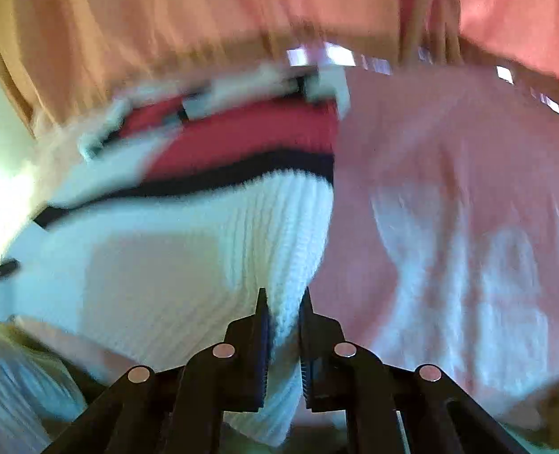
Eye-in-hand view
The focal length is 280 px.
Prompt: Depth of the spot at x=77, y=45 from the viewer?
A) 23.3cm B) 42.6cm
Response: B) 42.6cm

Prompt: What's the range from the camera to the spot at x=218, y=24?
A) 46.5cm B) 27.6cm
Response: A) 46.5cm

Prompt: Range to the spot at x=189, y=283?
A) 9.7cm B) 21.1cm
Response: B) 21.1cm

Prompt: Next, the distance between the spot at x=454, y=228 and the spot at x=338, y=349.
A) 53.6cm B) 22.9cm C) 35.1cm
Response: B) 22.9cm

